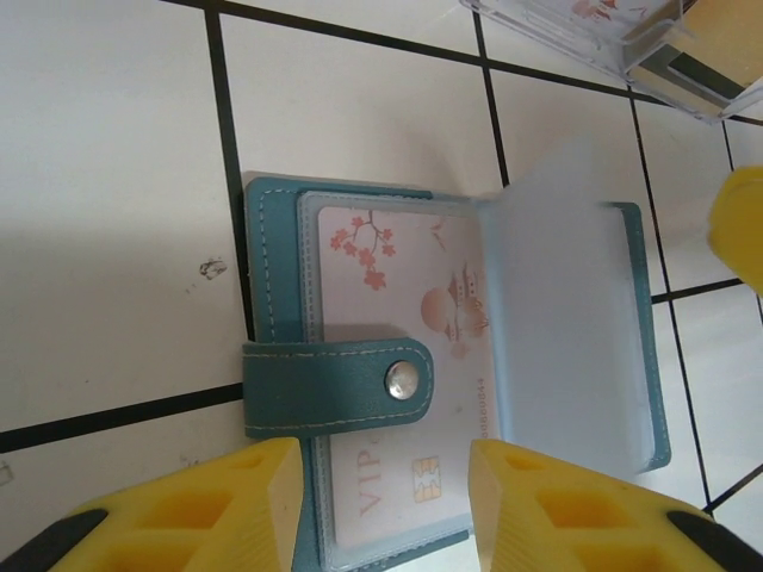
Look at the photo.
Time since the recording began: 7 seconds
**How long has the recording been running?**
7 seconds

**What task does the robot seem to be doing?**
Handling a card holder

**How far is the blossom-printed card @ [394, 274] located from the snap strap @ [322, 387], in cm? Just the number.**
3.7

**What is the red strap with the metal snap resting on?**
The strap is teal, not red, and it lies across a card with pink flowers on it.

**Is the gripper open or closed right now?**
It is open.

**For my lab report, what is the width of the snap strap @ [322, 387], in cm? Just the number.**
2.1

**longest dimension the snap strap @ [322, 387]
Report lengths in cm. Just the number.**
4.7

